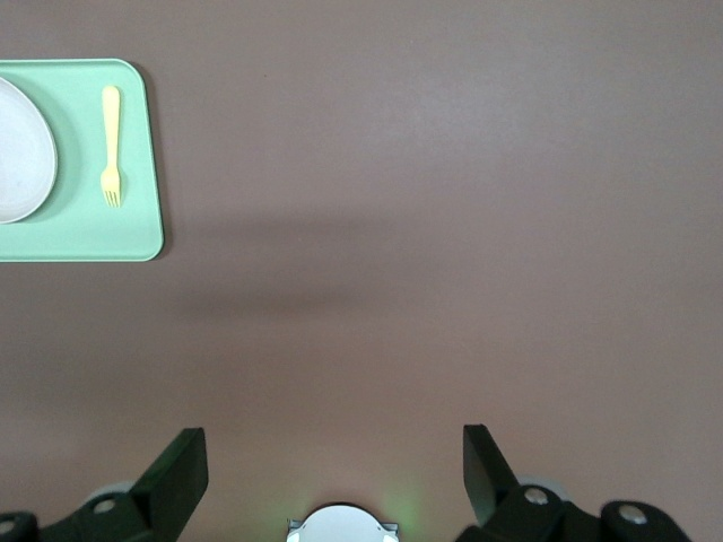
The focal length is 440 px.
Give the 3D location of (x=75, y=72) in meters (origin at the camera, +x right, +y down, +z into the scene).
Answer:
(-0.375, -0.260, 0.562)

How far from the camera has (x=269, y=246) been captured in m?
0.615

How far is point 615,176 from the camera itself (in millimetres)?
568

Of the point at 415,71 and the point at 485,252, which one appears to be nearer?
the point at 415,71

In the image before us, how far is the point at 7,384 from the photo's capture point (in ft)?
2.283

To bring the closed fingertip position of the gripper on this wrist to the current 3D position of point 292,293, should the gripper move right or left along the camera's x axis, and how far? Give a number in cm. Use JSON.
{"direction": "left", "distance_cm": 9.4}

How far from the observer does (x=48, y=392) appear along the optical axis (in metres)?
0.697

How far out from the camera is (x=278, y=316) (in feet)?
2.109

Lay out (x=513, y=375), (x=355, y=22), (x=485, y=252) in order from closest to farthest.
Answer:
(x=355, y=22) < (x=485, y=252) < (x=513, y=375)

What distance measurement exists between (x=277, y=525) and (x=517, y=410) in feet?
1.484

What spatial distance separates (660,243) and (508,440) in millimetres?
362

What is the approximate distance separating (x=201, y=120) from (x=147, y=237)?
0.183 m

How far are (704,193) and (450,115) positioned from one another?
350mm

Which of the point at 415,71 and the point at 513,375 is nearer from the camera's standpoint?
the point at 415,71

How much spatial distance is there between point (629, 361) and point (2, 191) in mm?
927

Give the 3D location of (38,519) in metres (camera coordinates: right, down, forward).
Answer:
(-0.574, 0.437, 0.767)

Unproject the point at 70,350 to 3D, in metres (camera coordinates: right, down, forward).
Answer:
(-0.457, 0.121, 0.674)

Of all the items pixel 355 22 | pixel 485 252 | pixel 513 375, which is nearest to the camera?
pixel 355 22

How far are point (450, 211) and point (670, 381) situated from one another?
1.373 feet

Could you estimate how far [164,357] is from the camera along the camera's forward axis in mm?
669

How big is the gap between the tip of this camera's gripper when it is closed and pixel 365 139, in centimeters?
47.0

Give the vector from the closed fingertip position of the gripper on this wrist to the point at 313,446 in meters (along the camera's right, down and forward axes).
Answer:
(-0.071, 0.219, 0.535)

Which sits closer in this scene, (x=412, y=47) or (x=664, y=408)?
(x=412, y=47)

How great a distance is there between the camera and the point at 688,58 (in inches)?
20.74

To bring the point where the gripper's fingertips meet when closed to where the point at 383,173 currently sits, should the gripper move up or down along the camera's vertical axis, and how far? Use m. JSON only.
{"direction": "up", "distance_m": 0.192}

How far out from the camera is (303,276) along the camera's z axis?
0.624 m

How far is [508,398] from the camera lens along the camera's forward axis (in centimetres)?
66.0
